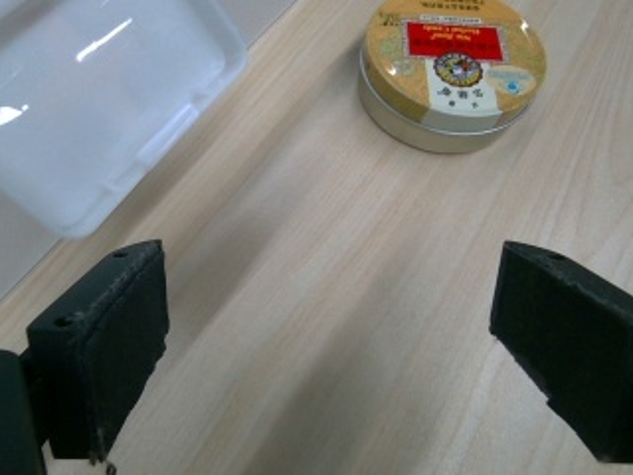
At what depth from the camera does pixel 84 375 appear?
0.202 ft

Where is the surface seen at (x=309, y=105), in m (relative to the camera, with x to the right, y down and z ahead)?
(-0.003, -0.056, 0.182)

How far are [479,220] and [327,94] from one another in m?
0.082

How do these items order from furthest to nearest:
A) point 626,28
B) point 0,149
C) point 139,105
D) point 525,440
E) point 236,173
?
point 626,28 > point 236,173 > point 525,440 > point 139,105 > point 0,149

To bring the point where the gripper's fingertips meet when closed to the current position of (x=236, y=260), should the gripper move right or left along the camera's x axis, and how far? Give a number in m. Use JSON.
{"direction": "left", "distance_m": 0.032}

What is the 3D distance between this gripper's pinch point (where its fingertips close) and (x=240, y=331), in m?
0.046

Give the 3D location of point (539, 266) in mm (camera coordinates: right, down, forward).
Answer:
(43, 6, 85)

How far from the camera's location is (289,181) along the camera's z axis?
166mm

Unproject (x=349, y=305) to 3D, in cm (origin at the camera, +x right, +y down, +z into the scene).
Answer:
(1.1, 2.3, 14.9)

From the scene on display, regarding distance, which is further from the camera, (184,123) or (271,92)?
(271,92)

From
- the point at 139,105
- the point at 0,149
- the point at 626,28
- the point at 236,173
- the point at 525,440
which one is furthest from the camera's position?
the point at 626,28

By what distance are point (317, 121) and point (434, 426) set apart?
0.397ft

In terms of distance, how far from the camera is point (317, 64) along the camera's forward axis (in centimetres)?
19.2

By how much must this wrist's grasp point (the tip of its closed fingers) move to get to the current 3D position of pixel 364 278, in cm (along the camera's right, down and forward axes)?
(1.4, 0.7, 3.9)

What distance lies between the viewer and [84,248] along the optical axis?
148mm

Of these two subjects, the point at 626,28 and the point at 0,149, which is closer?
the point at 0,149

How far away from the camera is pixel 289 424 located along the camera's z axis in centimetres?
13.2

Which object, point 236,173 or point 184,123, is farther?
point 236,173

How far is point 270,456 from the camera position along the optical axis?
0.420 feet

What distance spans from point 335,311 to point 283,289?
0.063 ft

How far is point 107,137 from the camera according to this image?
0.099 metres

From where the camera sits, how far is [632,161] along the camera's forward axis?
183 mm

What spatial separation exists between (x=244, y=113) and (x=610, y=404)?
0.153 metres

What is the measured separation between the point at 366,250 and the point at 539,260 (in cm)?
7.5

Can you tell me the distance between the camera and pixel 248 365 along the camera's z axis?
0.138 meters

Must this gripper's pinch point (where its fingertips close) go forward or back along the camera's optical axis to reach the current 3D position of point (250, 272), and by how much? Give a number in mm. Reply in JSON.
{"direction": "forward", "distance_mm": 36}

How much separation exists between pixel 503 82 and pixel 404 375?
4.40 inches
